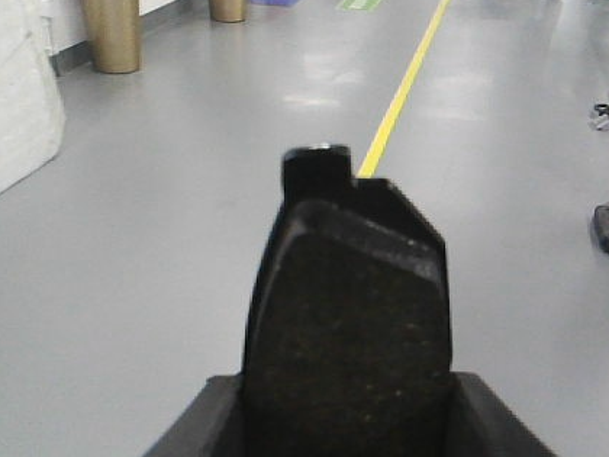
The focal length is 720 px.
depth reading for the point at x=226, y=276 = 2.04 m
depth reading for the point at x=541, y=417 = 1.56 m
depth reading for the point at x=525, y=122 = 3.23 m
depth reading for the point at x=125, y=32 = 3.68 m
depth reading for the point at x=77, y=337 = 1.79 m
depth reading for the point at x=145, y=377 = 1.65 m
